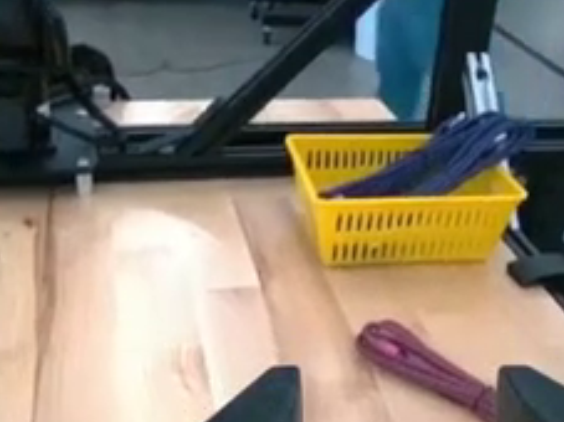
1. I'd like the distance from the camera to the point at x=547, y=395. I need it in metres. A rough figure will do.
0.09 metres
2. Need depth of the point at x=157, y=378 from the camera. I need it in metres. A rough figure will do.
0.45 metres
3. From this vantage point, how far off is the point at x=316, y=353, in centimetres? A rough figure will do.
48 centimetres
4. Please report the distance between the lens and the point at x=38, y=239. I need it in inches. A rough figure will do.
23 inches
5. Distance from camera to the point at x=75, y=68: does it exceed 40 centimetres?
yes
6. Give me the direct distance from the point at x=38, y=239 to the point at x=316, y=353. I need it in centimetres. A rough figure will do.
23 centimetres
